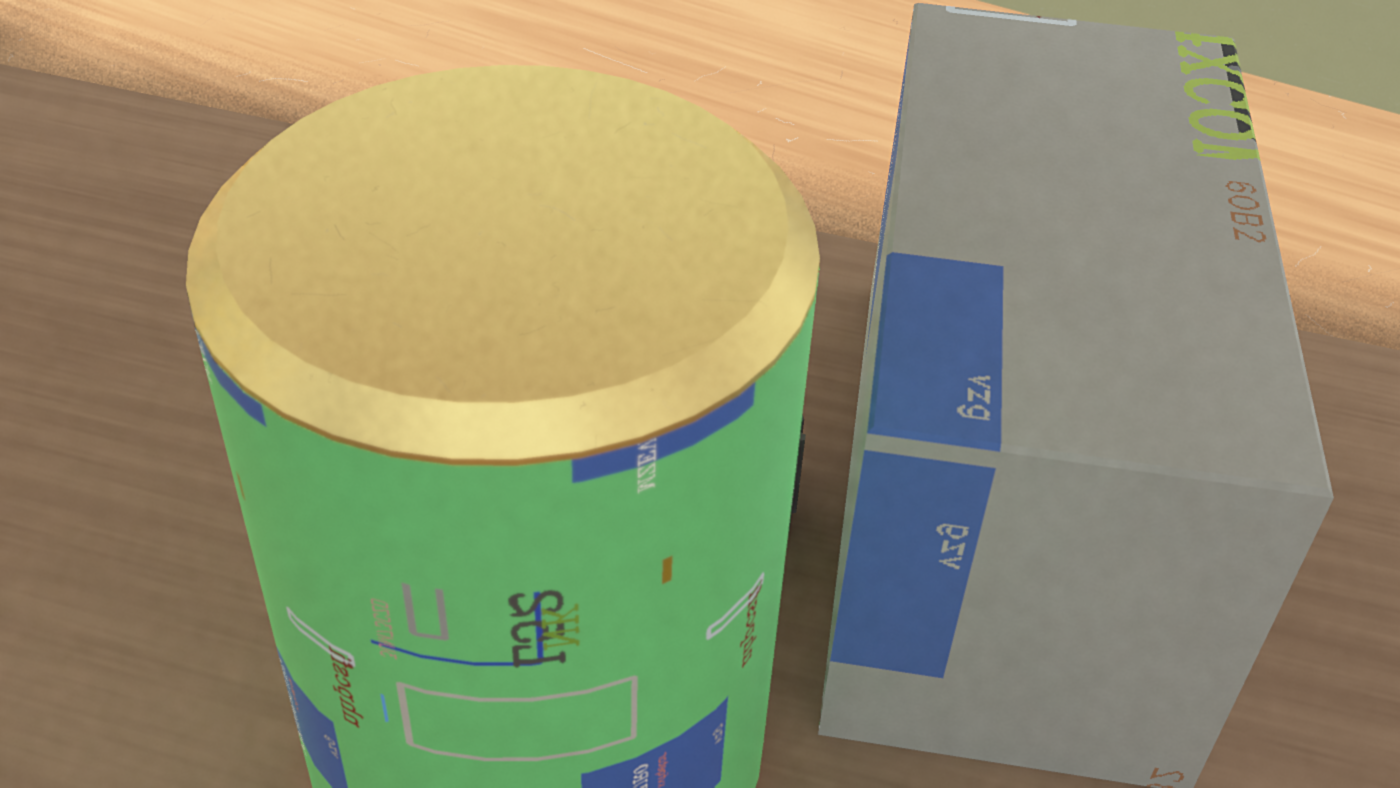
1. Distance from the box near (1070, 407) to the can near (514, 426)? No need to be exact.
~9 centimeters.
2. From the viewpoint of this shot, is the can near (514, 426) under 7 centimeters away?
No.
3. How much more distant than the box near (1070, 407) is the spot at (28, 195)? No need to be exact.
~15 centimeters.
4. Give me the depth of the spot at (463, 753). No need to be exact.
~18 centimeters.
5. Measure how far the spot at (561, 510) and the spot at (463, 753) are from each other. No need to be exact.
~5 centimeters.
